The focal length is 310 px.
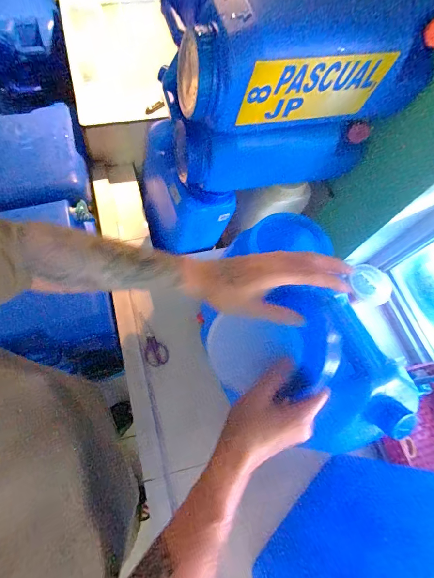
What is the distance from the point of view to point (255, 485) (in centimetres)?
81.3

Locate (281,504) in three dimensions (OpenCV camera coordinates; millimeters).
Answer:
(139, 502, 775)

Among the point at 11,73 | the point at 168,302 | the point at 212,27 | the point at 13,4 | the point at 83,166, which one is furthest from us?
the point at 11,73

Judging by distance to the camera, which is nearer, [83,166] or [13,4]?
[83,166]

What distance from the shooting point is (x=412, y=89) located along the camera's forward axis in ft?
1.979

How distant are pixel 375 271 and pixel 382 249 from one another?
59mm

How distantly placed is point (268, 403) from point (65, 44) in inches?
58.06

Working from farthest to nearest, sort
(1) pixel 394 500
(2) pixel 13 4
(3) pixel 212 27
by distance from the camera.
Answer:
(2) pixel 13 4 > (1) pixel 394 500 > (3) pixel 212 27

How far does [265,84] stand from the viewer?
0.461 meters

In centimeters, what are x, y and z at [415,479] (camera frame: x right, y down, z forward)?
(28.7, 28.3, 52.7)

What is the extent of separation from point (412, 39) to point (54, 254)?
646 mm

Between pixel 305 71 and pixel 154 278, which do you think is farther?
pixel 305 71

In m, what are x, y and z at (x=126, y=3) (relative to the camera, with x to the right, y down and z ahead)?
(-0.339, -1.047, 1.067)

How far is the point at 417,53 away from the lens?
0.553m

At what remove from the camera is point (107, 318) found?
0.721 meters

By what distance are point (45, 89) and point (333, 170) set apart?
1.312m

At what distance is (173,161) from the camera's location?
760mm

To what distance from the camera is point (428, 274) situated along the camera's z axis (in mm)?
883

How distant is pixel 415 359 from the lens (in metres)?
0.827

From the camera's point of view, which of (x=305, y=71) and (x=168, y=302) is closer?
(x=305, y=71)

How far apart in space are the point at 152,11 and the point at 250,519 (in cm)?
163.9

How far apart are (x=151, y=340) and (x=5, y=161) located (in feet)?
2.110

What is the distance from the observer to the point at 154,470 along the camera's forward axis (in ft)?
2.161
